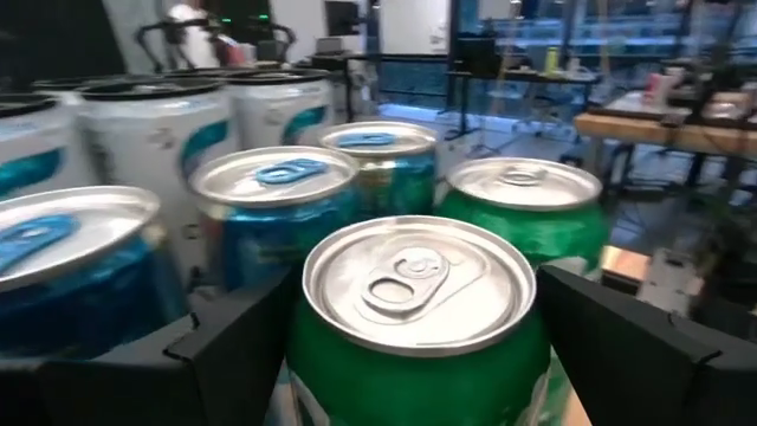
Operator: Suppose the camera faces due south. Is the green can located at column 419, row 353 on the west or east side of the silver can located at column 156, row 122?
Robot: West
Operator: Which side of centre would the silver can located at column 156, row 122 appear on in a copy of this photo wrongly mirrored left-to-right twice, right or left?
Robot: Left
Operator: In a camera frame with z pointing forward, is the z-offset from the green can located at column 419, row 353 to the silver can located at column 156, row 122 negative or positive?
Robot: Positive
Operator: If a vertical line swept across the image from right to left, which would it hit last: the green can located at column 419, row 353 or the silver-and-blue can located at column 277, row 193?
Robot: The silver-and-blue can
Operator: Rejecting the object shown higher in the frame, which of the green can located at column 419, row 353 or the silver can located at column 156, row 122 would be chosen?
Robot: The green can
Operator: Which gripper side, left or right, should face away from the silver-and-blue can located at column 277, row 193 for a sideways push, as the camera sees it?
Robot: Right
